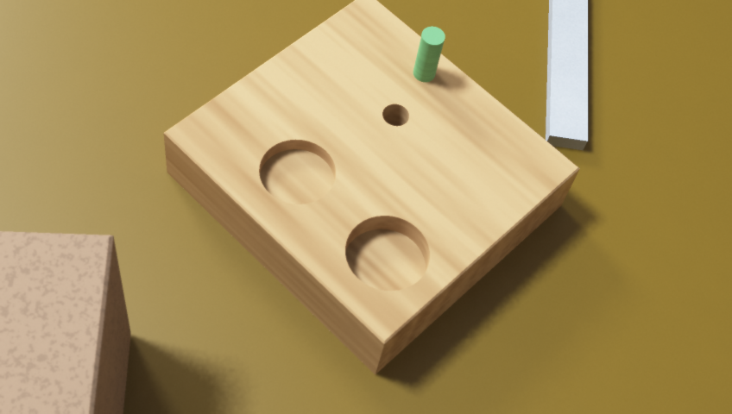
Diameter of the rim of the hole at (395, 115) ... 8 millimeters
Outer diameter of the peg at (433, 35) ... 7 millimeters
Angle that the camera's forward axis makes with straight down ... 31°
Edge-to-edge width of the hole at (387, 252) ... 22 millimeters
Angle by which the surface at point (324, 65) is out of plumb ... 90°
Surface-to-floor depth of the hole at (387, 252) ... 7 millimeters
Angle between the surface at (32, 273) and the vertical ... 90°
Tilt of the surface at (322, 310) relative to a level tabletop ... 90°
